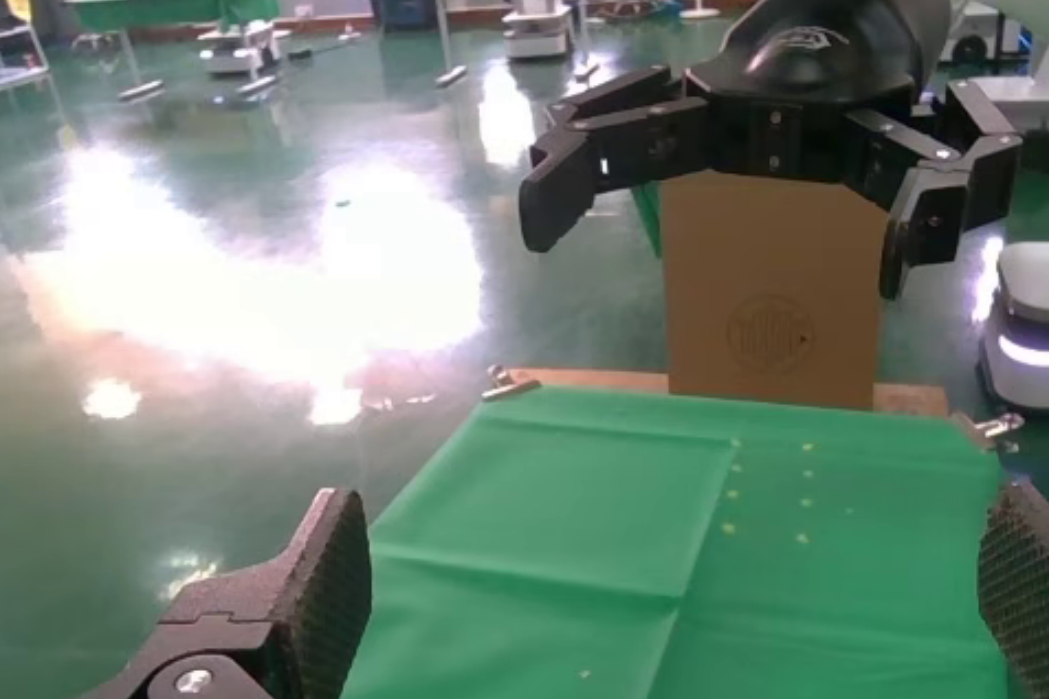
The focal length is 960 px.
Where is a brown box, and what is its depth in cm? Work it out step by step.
Position in the image: (768, 240)
Edges: (665, 281), (878, 298)
Span in the image = sqrt((878 - 665)^2 + (298 - 281)^2) = 214 px
True span: about 35.6 cm
Distance from the camera = focal length * true span / span in the image = 960 * 35.6 / 214 = 159.7 cm
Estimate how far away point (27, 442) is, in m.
2.357
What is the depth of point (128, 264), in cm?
326.5
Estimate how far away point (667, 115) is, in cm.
31.4
